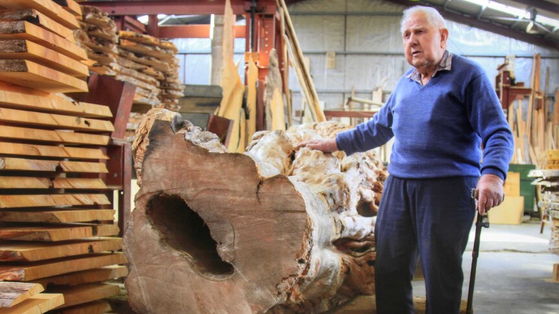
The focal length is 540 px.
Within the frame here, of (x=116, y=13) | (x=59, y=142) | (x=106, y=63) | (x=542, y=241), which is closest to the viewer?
(x=59, y=142)

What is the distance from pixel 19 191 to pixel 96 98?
1003mm

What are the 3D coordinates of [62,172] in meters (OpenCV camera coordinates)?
(-1.29, 0.09, 3.19)

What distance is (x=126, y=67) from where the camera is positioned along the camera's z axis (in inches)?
278

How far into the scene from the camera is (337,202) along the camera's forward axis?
3.06m

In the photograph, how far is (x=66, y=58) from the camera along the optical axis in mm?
3137

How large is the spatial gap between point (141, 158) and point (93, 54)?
3800mm

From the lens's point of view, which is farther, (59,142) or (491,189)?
(59,142)

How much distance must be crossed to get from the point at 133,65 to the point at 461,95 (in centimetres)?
536

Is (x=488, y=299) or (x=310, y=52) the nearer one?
(x=488, y=299)

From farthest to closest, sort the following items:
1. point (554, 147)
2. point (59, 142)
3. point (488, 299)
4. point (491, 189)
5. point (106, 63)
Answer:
point (554, 147)
point (106, 63)
point (488, 299)
point (59, 142)
point (491, 189)

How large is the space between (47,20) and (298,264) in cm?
195

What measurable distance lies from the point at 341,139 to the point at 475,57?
15961mm

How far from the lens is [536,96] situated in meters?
14.8

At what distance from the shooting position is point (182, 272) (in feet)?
7.91

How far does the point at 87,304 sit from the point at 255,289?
125 cm

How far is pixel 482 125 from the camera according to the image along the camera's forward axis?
8.46ft

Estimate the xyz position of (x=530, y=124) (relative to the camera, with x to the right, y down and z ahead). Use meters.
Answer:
(7.23, -0.93, 15.42)

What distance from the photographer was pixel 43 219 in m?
2.96

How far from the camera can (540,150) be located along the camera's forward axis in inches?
590

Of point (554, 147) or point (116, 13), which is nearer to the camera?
point (116, 13)

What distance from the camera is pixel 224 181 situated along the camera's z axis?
7.68 feet

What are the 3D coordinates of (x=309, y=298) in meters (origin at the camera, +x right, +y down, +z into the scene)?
(0.16, 0.79, 2.99)
